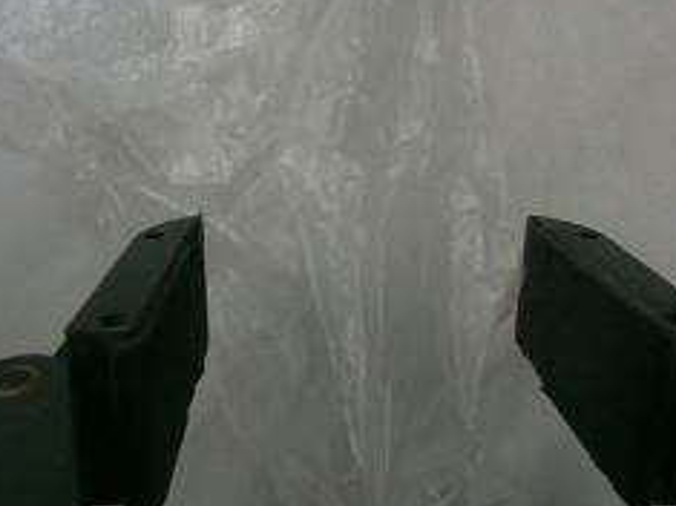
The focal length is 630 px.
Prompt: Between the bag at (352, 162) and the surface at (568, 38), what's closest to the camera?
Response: The bag at (352, 162) is in front.

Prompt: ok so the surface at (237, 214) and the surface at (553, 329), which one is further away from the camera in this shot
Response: The surface at (237, 214) is further away.

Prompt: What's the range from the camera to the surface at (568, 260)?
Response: Maybe 0.09 meters.

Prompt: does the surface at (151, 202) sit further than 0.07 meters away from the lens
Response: yes

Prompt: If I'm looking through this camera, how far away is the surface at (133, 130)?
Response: Its depth is about 0.13 meters.

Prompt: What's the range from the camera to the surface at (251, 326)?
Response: Approximately 0.11 meters.

